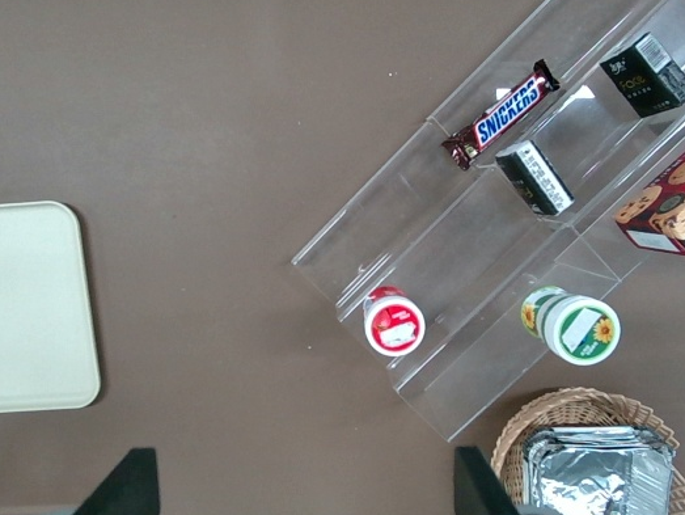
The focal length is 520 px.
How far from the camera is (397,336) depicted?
43.6 centimetres

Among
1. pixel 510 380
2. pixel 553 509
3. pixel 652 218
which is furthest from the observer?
pixel 553 509

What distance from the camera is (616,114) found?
0.58 m

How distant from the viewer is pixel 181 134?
59.3 centimetres

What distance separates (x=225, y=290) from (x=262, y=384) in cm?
12.4

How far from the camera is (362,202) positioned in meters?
0.60

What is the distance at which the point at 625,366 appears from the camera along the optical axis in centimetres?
63.0

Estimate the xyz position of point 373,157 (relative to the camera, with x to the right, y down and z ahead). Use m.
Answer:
(0.036, -0.114, 0.597)

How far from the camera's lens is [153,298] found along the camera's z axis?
0.62 metres

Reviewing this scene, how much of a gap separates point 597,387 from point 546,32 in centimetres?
41.6

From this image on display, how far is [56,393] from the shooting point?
629mm

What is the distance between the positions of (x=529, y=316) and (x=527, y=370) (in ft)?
0.58

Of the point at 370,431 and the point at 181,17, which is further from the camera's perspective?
the point at 370,431

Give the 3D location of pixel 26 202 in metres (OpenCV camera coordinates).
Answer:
(-0.362, -0.063, 0.601)

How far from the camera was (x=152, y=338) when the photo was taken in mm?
622

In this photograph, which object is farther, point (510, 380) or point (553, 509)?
point (553, 509)

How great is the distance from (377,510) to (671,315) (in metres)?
0.43

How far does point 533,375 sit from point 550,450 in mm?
90

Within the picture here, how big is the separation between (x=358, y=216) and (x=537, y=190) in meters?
0.22

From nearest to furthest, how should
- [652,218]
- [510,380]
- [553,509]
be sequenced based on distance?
[652,218], [510,380], [553,509]

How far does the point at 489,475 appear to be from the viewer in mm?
119

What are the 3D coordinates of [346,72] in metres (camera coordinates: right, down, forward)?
(0.004, -0.206, 0.585)

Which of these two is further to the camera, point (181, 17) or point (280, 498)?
point (280, 498)
